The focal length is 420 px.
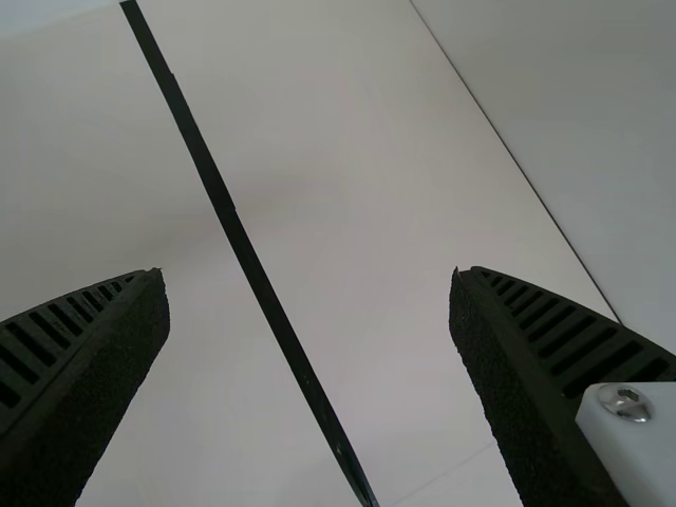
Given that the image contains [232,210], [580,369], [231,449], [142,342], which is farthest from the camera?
[232,210]

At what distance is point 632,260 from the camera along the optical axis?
381 mm

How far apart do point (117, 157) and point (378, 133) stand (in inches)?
10.92

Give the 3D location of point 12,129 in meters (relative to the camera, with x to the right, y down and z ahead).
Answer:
(-0.339, -0.128, 0.426)

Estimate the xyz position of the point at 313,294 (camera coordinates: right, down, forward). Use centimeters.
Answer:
(-2.5, 4.0, 40.6)

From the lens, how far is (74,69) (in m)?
0.450

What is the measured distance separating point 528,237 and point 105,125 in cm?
46.6

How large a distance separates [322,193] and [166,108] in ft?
0.640

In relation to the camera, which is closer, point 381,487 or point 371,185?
point 381,487

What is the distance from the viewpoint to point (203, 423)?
0.366m

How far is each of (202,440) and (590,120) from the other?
0.441m

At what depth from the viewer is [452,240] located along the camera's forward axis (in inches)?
17.06

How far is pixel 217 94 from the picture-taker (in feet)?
1.495

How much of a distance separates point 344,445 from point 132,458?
0.604 feet

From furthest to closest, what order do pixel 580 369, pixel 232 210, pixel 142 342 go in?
1. pixel 232 210
2. pixel 142 342
3. pixel 580 369

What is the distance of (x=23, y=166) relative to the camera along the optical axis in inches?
16.40

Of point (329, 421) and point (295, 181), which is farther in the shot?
point (295, 181)

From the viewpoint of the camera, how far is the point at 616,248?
1.282 feet

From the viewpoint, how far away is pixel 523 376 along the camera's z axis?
7.3 centimetres

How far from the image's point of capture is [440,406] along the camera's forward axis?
0.388 meters

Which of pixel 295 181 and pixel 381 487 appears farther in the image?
pixel 295 181

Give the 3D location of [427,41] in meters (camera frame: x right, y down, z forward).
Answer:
(0.107, -0.255, 0.499)

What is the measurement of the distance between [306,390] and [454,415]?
140mm
